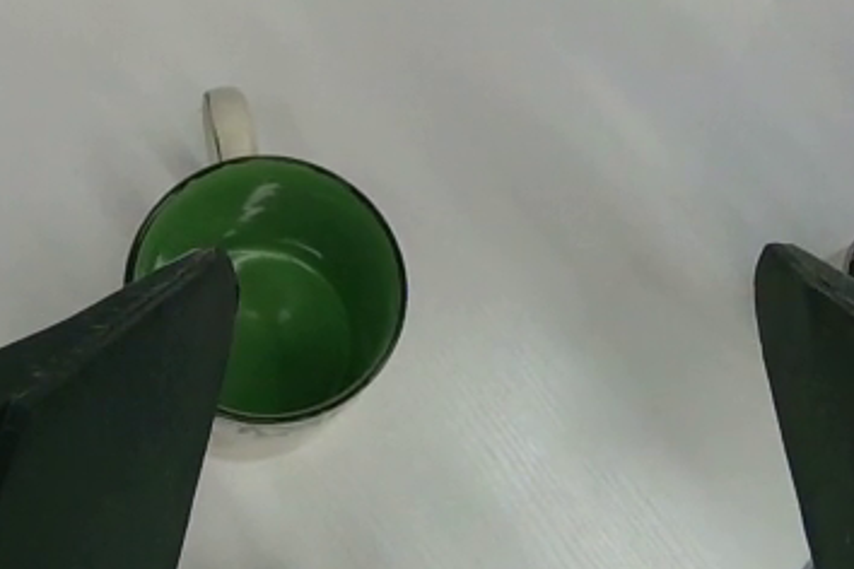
- Should a hand pushing the glossy green-lined mug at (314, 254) toward the gripper rest on its right side, camera's view? Format: JSON
- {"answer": "no"}
- To line up the gripper with the glossy green-lined mug, which way, right or left, should the gripper be moved in the camera's view? Format: JSON
- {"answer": "left"}
